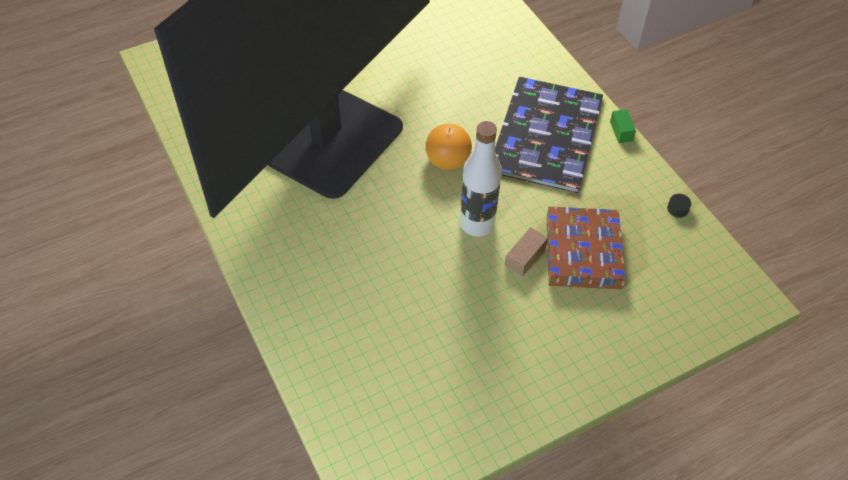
Out of the book located at (548, 134) and the monitor located at (279, 88), which one is the farther away? Answer in a sentence.

Of the pair the book located at (548, 134) and the monitor located at (279, 88), the one farther out is the book.

Let me know whether the cap located at (679, 205) is farther from the camera than 3 meters.

no

From this vantage point, how far off is the box located at (526, 251)? No need to be exact. Answer in a sentence.

From the look of it, the box located at (526, 251) is 1.4 meters from the camera.

Taking depth into account, what's the distance between the book located at (548, 134) and the cap located at (679, 205)? No need to be exact. Answer in a sentence.

The segment joining the book located at (548, 134) and the cap located at (679, 205) has a length of 0.3 meters.

